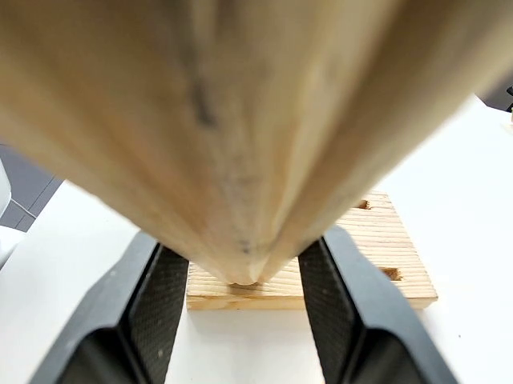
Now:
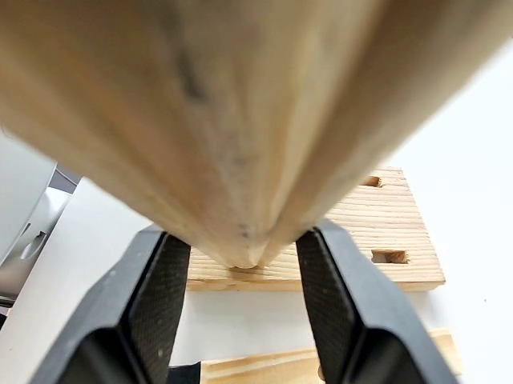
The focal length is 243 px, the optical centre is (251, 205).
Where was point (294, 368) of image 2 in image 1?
out of view
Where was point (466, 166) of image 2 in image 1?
[429, 202]
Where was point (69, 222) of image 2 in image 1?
[17, 265]
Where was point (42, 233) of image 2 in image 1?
out of view
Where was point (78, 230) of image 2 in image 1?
[26, 273]
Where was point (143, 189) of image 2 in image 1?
moved
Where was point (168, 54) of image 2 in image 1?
moved
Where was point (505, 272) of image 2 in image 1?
[477, 310]
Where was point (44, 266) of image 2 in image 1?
out of view
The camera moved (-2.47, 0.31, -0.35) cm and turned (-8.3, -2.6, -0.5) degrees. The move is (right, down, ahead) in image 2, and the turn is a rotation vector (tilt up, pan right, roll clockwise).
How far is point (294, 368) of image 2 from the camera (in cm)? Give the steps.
Same point in image 1: out of view, so can't triangulate
Depth by eye ≈ 16.6 cm
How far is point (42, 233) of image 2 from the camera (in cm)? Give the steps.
Same point in image 1: out of view, so can't triangulate
Depth by eye ≈ 20.8 cm
